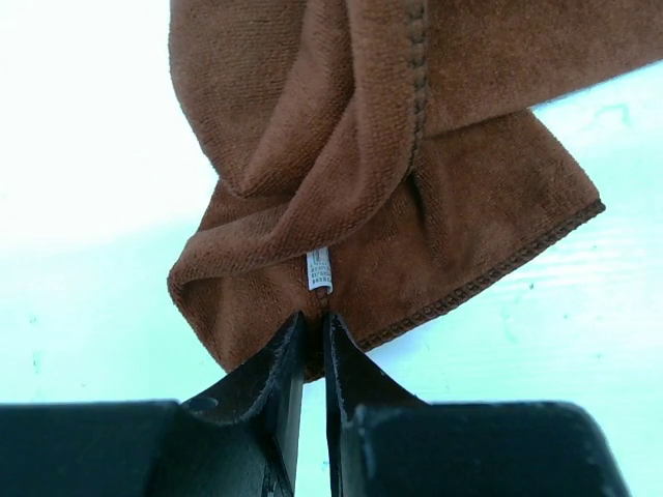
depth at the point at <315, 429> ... 20 cm
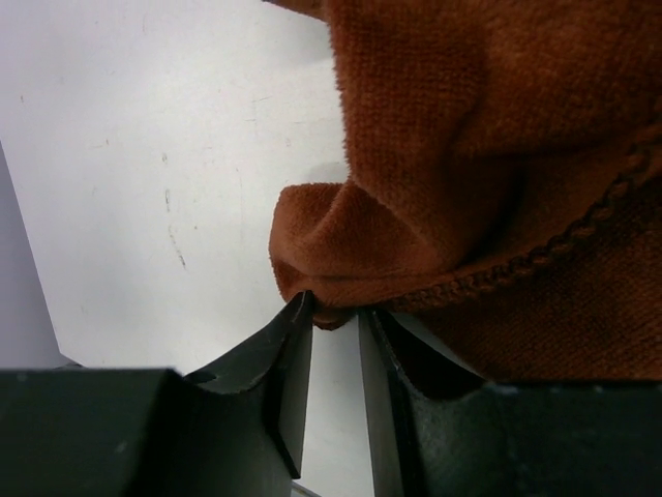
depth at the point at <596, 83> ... 6 cm
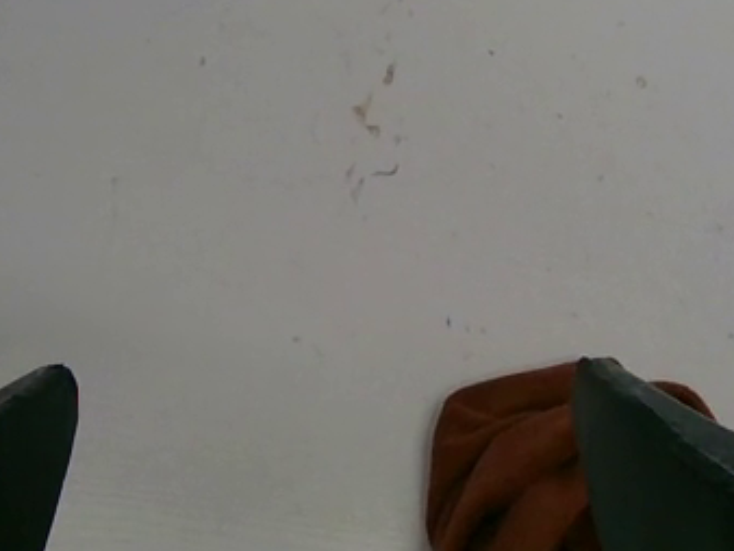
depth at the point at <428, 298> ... 43 cm
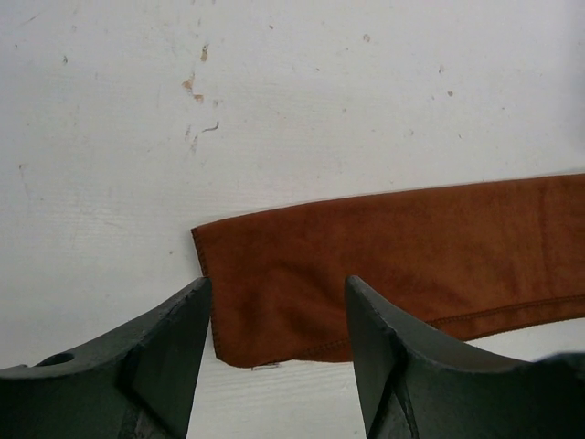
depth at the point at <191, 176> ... 29 cm
